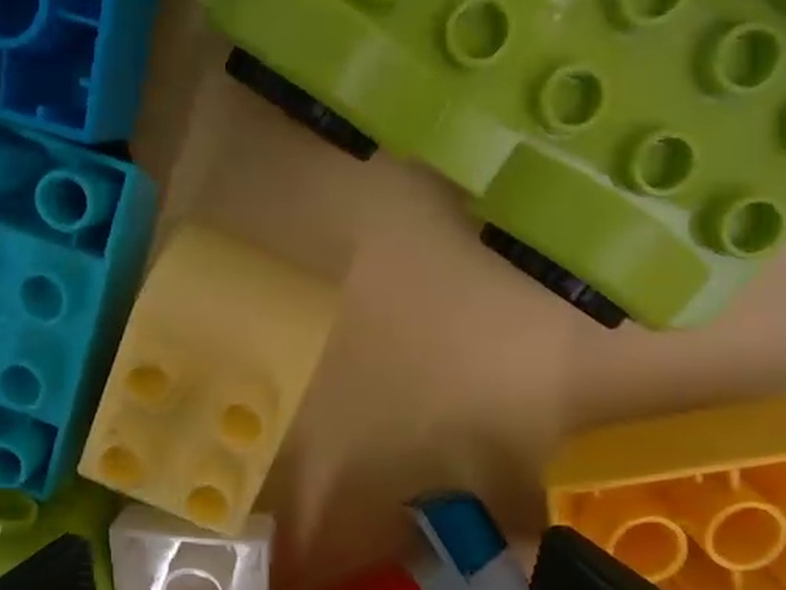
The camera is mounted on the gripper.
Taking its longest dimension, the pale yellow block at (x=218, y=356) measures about 5.0 cm.
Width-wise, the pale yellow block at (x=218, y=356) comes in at 3.2 cm.
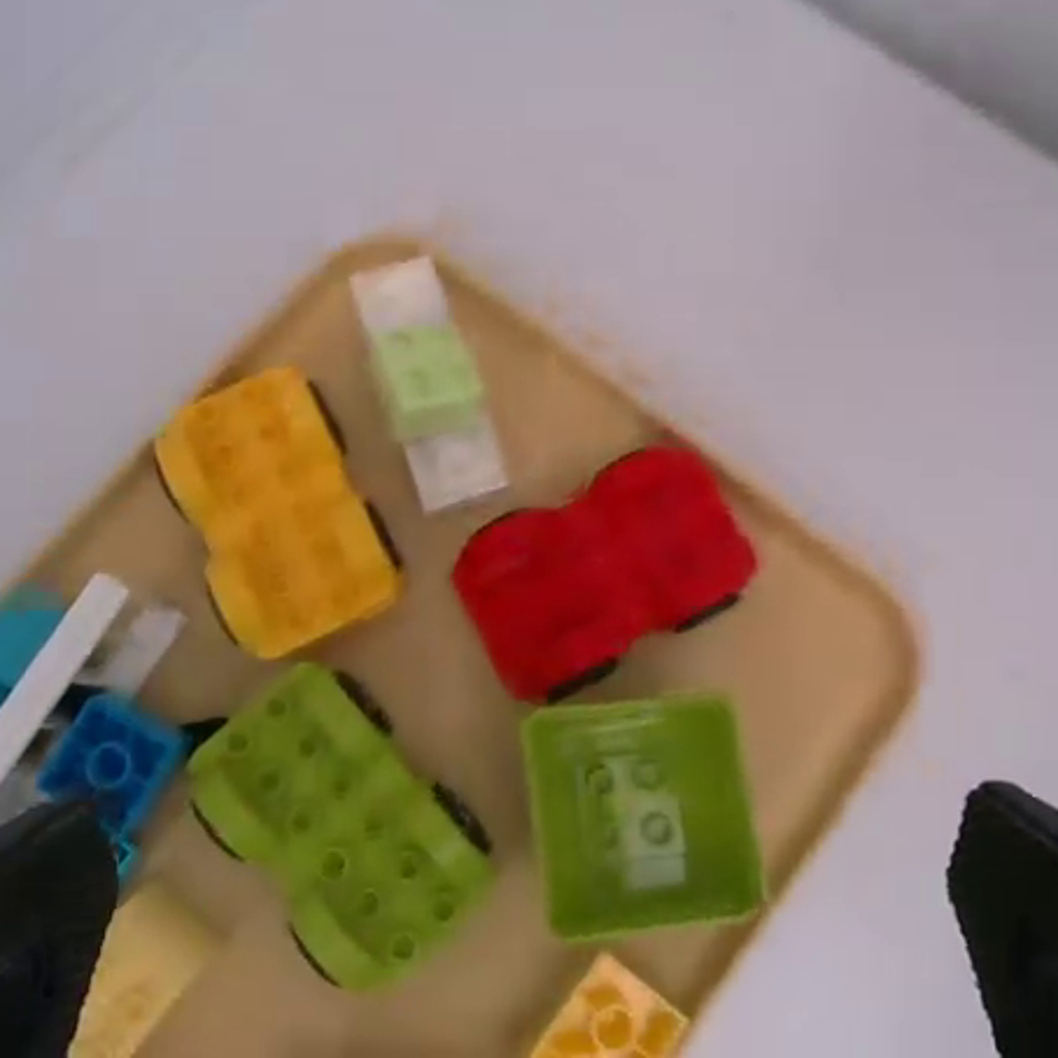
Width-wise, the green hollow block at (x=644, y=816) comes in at 6.6 cm.
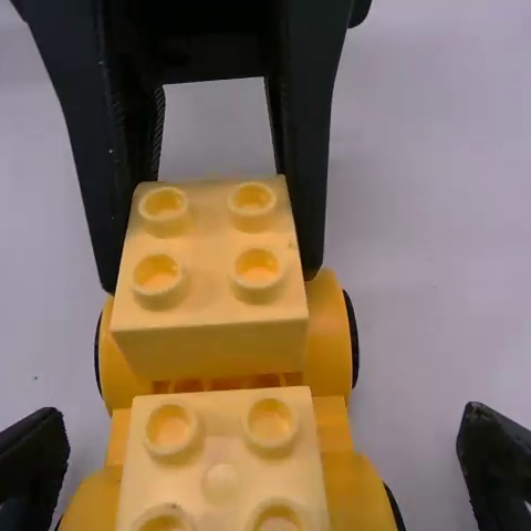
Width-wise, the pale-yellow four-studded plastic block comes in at 3.3 cm.
